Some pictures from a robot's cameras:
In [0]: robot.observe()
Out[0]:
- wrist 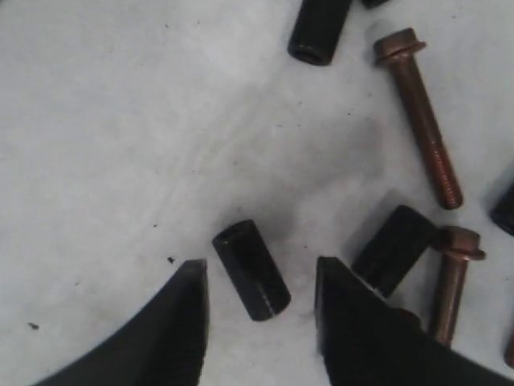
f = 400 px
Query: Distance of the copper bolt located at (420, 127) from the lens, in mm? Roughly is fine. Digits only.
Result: 145
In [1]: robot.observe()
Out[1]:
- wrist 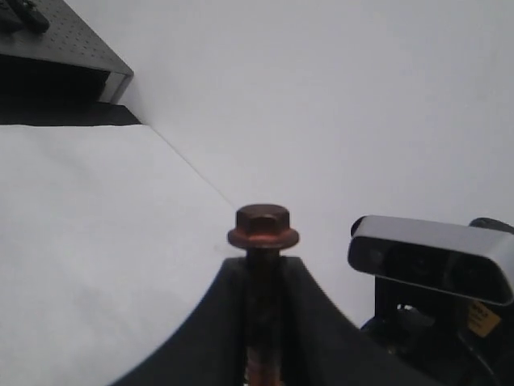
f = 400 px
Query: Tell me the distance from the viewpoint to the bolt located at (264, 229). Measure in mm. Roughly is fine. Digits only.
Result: 107
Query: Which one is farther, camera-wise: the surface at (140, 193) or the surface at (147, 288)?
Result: surface at (140, 193)
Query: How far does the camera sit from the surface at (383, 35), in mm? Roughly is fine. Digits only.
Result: 562
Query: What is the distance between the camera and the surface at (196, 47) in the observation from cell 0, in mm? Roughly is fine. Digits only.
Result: 135
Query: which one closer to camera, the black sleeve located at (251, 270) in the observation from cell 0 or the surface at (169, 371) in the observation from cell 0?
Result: surface at (169, 371) in the observation from cell 0
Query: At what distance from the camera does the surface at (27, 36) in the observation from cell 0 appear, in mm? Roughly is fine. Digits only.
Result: 127
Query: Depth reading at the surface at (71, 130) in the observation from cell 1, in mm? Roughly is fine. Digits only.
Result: 612
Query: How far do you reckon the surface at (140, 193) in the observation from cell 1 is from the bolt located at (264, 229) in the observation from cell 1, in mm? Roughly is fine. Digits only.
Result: 530
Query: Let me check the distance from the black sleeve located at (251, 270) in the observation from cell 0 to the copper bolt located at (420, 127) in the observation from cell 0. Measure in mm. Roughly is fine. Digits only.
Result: 79
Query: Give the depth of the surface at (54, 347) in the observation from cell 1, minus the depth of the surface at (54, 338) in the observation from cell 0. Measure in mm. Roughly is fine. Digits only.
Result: 231
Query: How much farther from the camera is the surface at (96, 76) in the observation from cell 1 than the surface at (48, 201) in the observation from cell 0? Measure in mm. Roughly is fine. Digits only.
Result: 588
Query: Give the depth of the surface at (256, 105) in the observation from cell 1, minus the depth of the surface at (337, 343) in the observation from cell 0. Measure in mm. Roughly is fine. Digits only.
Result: 576
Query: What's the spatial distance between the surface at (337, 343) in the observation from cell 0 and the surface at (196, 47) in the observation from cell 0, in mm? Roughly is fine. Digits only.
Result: 101
